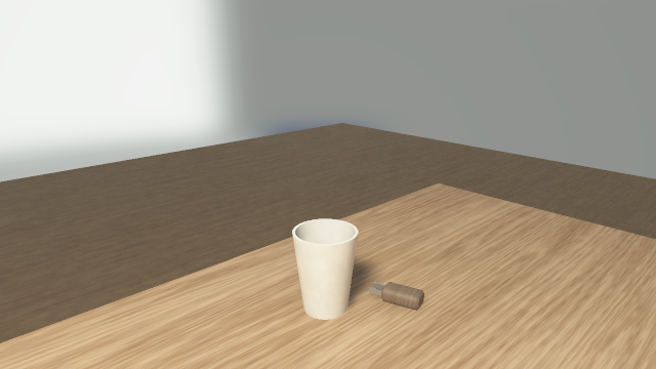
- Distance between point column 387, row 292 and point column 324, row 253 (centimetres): 10.3 cm
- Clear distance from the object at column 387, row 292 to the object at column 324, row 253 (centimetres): 2.8 cm
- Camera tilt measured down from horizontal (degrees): 18°
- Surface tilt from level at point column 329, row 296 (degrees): 83°
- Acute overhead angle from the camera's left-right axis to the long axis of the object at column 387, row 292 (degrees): 29°
